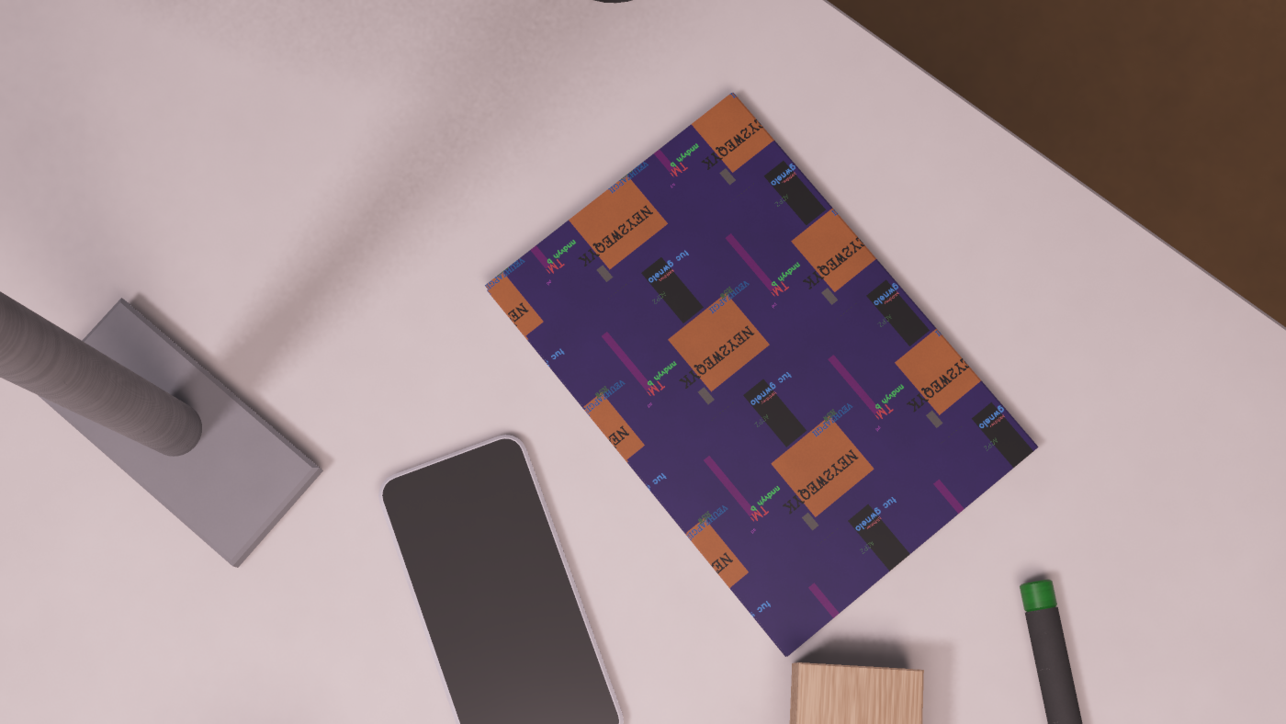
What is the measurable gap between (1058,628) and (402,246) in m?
0.36

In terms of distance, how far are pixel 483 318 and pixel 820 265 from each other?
16.4 cm

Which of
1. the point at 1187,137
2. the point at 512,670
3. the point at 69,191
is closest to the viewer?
the point at 512,670

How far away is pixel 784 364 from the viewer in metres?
0.81

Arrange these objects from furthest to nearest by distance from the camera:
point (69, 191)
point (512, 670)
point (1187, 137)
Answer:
1. point (1187, 137)
2. point (69, 191)
3. point (512, 670)

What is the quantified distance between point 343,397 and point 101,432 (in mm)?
112

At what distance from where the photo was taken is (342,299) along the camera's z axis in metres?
0.83

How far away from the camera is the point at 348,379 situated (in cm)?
81.9

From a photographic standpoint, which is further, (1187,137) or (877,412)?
(1187,137)

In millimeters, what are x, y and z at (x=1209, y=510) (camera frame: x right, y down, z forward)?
(268, 70, 807)

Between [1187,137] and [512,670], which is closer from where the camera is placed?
[512,670]

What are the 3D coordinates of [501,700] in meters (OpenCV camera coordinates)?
(-0.065, 0.155, 0.783)

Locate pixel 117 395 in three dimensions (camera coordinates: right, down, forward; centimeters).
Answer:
(-20.7, 1.3, 67.3)

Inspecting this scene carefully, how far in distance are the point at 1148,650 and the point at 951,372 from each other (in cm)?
15.8

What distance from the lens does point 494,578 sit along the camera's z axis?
793mm

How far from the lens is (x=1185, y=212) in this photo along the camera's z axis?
5.840 ft

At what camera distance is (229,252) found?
32.68 inches

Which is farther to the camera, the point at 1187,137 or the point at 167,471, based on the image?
the point at 1187,137

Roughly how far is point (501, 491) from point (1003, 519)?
0.777 ft

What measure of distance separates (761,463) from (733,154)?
0.495 ft

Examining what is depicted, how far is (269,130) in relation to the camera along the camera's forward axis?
2.760ft

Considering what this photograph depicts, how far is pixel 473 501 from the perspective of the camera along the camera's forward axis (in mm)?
800

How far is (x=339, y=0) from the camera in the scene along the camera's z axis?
33.61 inches
